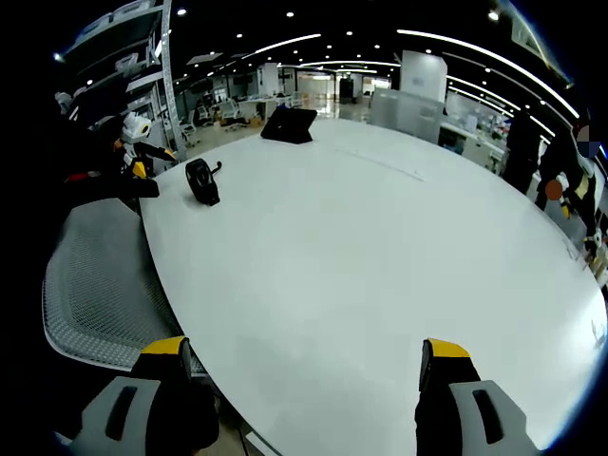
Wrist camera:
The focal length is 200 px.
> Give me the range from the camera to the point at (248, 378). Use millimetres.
approximately 158 mm
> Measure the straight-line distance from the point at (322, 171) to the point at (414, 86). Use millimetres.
approximately 4958 mm
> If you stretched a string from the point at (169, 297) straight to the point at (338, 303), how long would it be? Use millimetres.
approximately 222 mm
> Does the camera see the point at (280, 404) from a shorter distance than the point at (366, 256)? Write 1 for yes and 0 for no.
1
